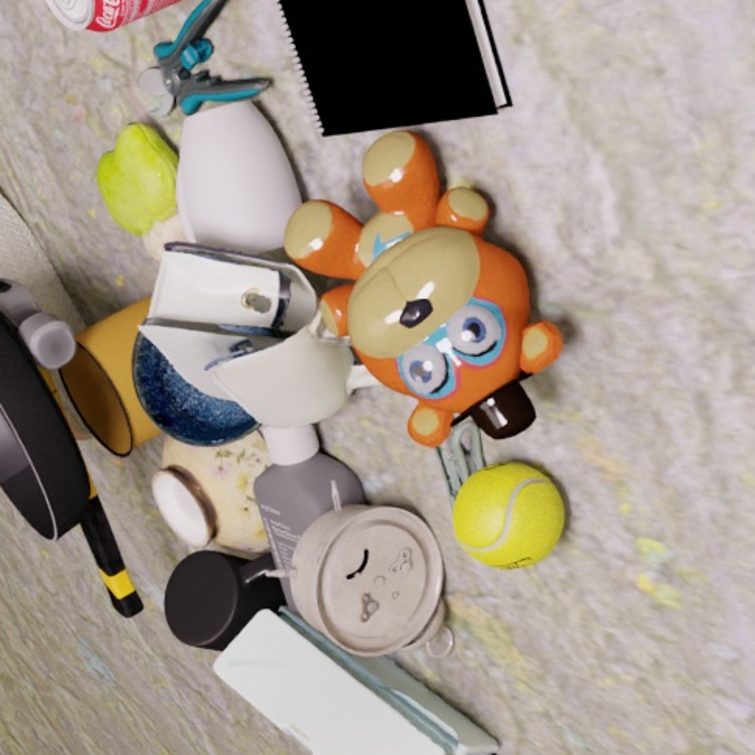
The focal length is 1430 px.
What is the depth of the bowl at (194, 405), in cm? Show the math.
Edge pixels: (138, 337), (278, 338)
Actual size ≈ 10.0 cm
Apparent size = √((278 − 138)² + (338 − 337)²) = 140 px
Depth = focal length × actual size ÷ apparent size = 1430 × 10.0 ÷ 140 = 102.1 cm
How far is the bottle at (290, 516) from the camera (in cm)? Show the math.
Edge pixels: (313, 426), (286, 601)
Actual size ≈ 13.2 cm
Apparent size = √((313 − 286)² + (601 − 426)²) = 177 px
Depth = focal length × actual size ÷ apparent size = 1430 × 13.2 ÷ 177 = 106.6 cm
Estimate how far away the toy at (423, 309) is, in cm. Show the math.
Edge pixels: (363, 176), (533, 415)
Actual size ≈ 16.2 cm
Apparent size = √((533 − 363)² + (415 − 176)²) = 293 px
Depth = focal length × actual size ÷ apparent size = 1430 × 16.2 ÷ 293 = 79.1 cm
